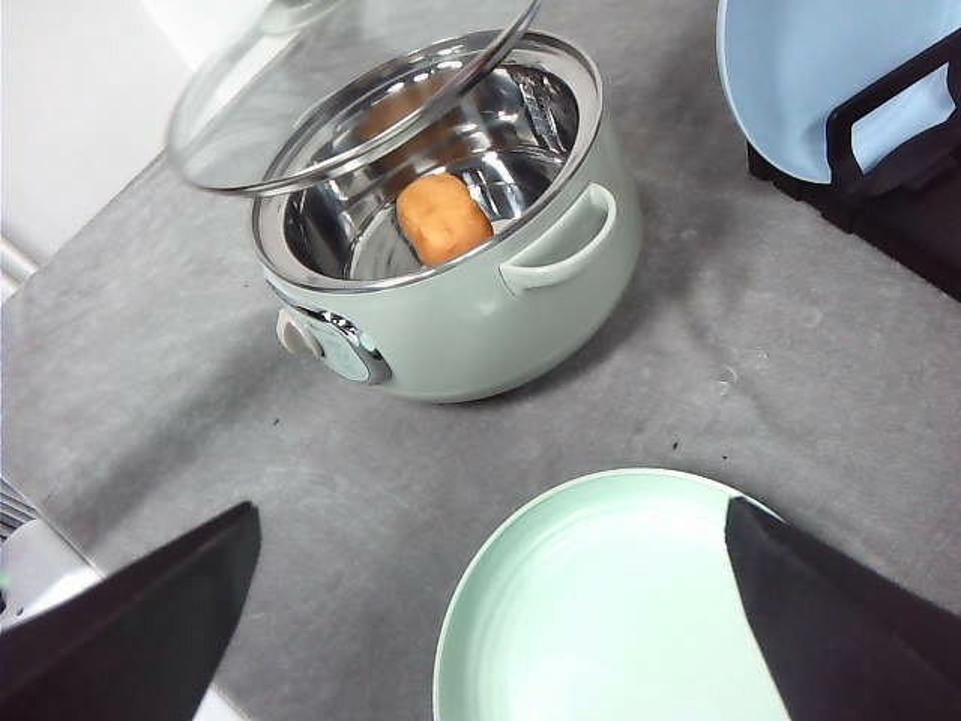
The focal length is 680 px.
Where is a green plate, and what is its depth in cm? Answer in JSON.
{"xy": [595, 609], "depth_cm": 35.2}
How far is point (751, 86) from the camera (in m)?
0.411
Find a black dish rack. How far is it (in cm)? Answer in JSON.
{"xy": [903, 206], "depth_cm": 42.5}
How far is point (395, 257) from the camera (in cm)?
51.7
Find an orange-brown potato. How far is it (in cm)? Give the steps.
Location: (439, 214)
Endpoints: (408, 237), (470, 197)
Size in the image = √((470 - 408)² + (237 - 197)²) = 74 px
Physical size ≈ 4.9 cm
Depth = focal length · physical size / size in the image = 680 · 4.9 / 74 = 45.0 cm
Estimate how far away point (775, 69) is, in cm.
42.0
